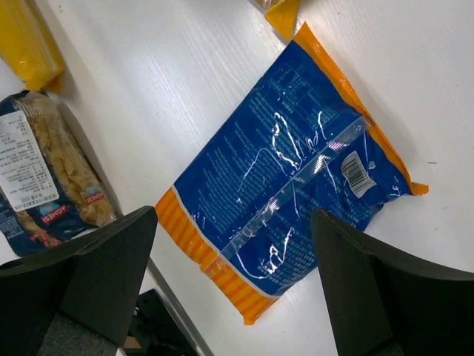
- How far must the arm move sideways so the gripper is aligned with the dark-blue pack seen at (44, 178), in mm? Answer in a sentence.
- Centering the tool tip on the dark-blue pack seen at (44, 178) calls for a sideways translation of 211mm left.
- Is the bag seen at (296, 167) right of the gripper or left of it? Answer in a sentence.
- The bag seen at (296, 167) lies to the gripper's right.
- If the end effector travels 200mm straight along where it's pointed, does it stop short of the dark-blue pack seen at (44, 178)?
- no
- What's the fingertip-to-target distance if the target is the yellow pack seen at (26, 40), in mm? Answer in a sentence.
- From the fingertips, the distance to the yellow pack seen at (26, 40) comes to 324mm.
- What is the depth gap between the gripper fingertips and the bag seen at (296, 167), along the approach direction only, in mm? Answer in a sentence.
- The forward distance from the fingertips along the approach axis to the bag seen at (296, 167) is 91mm.
